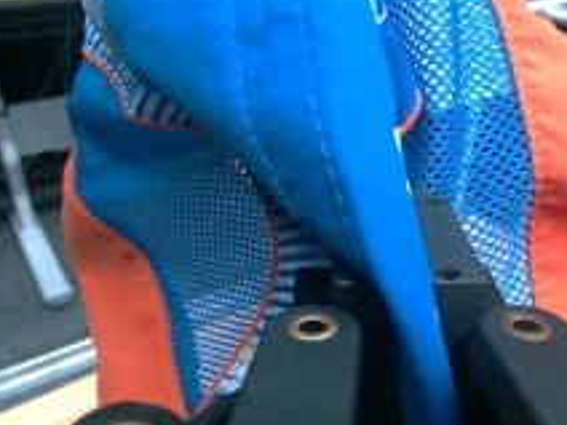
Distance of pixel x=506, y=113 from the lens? 136 millimetres.
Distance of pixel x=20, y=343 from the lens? 1397 millimetres.
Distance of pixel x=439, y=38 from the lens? 141 millimetres.
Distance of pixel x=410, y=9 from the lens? 145 millimetres.
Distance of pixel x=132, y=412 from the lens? 63 millimetres.
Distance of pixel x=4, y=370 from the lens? 1329 millimetres.
